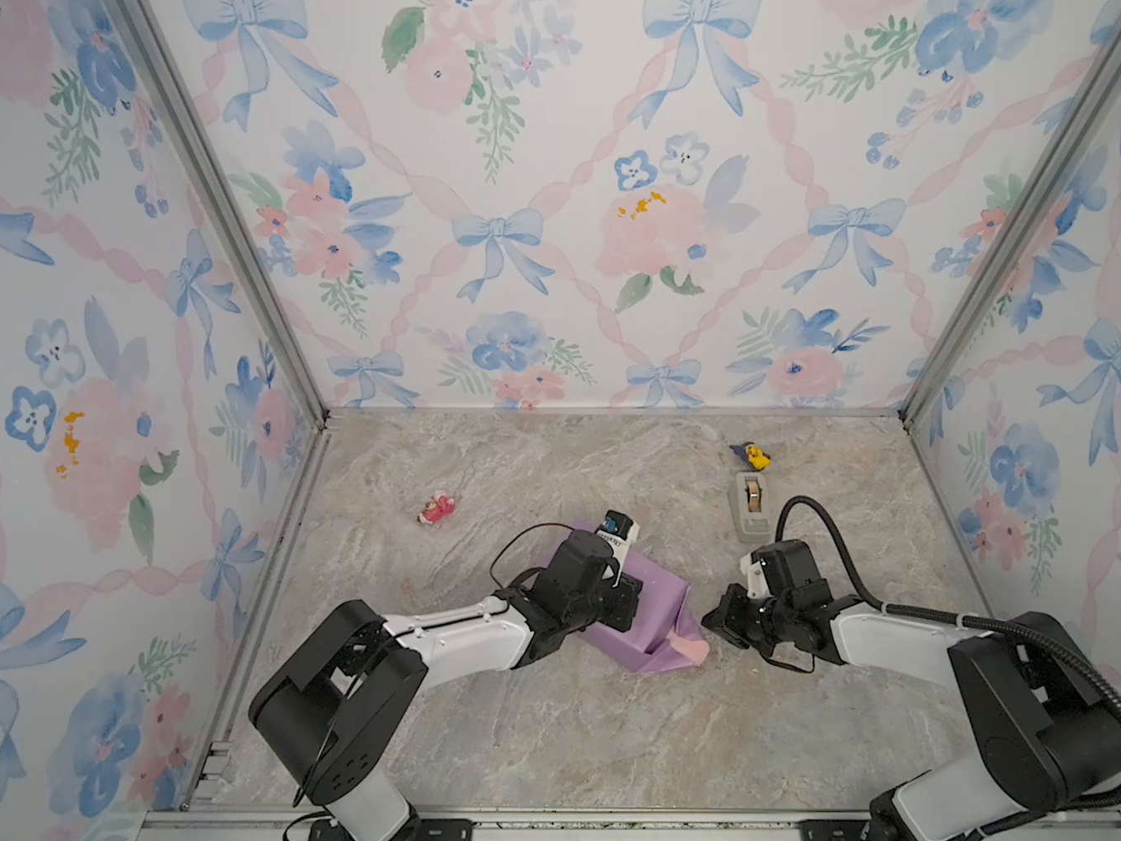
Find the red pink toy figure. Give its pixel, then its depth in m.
(441, 505), 1.066 m
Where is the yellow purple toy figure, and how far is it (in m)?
(758, 459), 1.145 m
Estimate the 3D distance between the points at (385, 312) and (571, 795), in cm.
84.1
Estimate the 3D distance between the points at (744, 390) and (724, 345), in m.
0.13
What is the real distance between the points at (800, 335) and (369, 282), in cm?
78.0
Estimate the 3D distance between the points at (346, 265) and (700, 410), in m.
0.72
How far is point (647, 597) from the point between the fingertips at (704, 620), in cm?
10.9
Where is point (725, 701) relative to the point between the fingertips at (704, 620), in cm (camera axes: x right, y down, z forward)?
1.7, 10.1, -6.3
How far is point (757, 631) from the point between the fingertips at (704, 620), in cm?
13.0
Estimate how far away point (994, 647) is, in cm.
48.9
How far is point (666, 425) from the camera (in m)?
1.24
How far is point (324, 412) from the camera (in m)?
1.27
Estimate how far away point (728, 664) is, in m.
0.92
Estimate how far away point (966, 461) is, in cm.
111.8
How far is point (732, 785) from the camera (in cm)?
81.1
